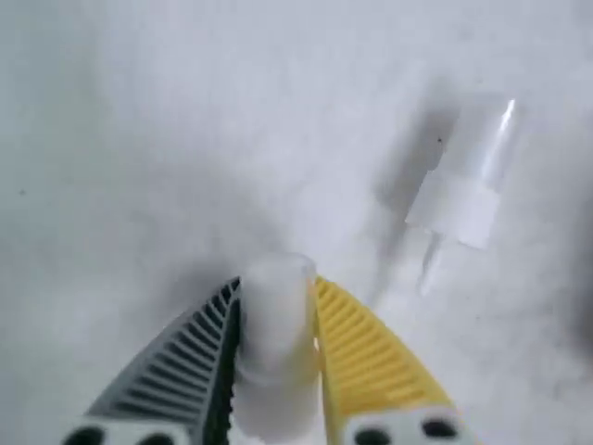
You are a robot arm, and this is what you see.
between point [541, 99] and point [192, 335] which is further from camera
Answer in JSON. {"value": "point [541, 99]"}
I'd like the distance from the camera to point [460, 31]. (Unit: centimeters) Answer in JSON. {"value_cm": 13.1}
Find the depth of point [426, 208]. (Unit: centimeters) Answer in JSON. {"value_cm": 12.4}
